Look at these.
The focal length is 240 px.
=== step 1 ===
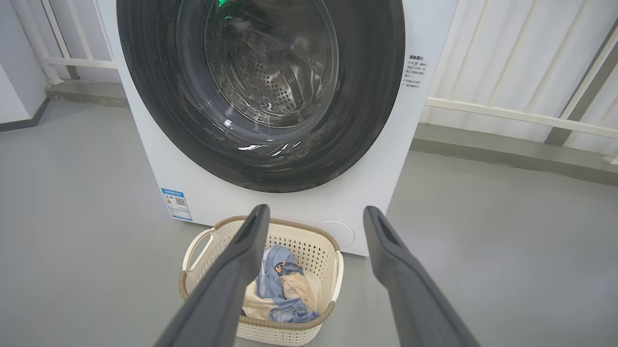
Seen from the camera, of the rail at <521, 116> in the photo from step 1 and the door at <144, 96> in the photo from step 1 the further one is the rail.
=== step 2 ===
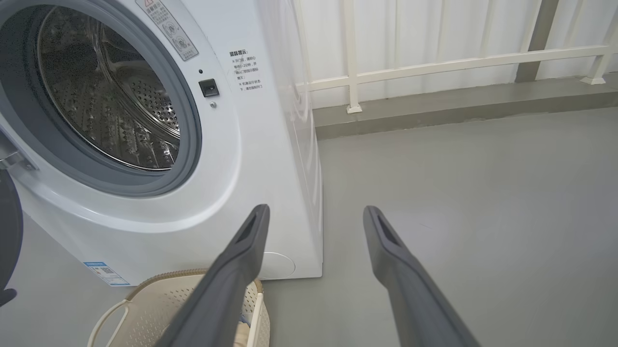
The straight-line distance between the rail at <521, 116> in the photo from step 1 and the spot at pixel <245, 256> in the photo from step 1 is 159.3 centimeters.
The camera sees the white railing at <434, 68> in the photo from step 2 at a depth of 108.9 centimeters.
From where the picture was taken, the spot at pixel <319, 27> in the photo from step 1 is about 37.3 centimeters away.
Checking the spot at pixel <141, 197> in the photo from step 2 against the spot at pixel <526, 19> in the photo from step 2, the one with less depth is the spot at pixel <141, 197> in the photo from step 2.
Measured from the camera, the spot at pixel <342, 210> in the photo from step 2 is 75.8 centimeters away.
